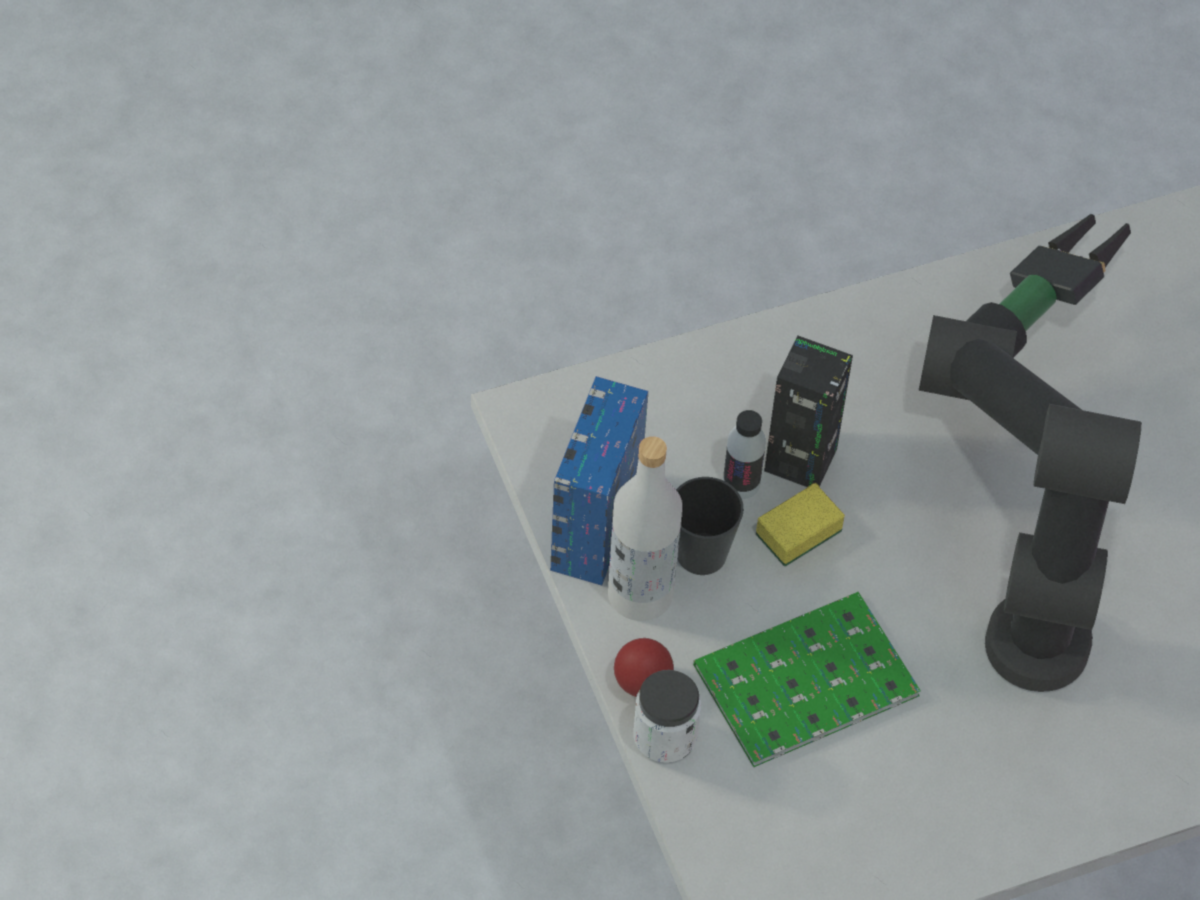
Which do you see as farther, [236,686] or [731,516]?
[236,686]

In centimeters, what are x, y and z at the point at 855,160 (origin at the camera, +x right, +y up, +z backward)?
(38.8, 43.9, -492.1)

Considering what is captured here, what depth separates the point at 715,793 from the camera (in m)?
3.623

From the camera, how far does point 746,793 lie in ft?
11.890

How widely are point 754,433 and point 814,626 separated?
233 mm

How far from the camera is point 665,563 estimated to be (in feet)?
11.994

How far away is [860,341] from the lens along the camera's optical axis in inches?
156.70

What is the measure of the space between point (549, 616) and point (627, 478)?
758 mm

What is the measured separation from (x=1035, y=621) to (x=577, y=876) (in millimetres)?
868

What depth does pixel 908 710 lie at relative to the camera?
12.109 feet

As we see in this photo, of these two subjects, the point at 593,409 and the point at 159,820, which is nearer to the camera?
the point at 593,409

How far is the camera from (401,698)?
4370mm

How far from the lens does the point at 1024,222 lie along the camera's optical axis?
486.5cm

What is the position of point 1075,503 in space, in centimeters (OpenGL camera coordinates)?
(51.3, -5.8, -349.9)

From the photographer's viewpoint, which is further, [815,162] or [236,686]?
[815,162]

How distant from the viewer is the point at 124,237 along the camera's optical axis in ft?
15.718

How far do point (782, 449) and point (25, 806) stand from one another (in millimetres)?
1165
